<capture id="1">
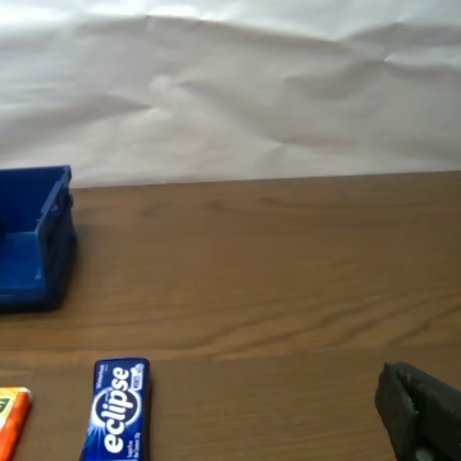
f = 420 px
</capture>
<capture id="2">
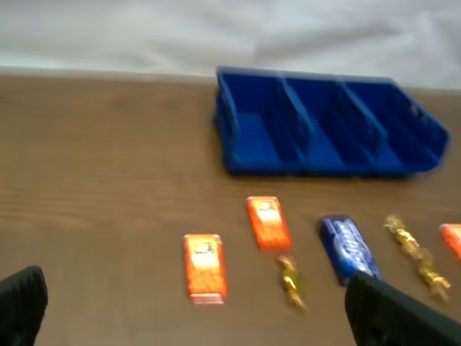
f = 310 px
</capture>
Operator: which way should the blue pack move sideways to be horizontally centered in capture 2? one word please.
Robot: left
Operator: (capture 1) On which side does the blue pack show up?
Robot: left
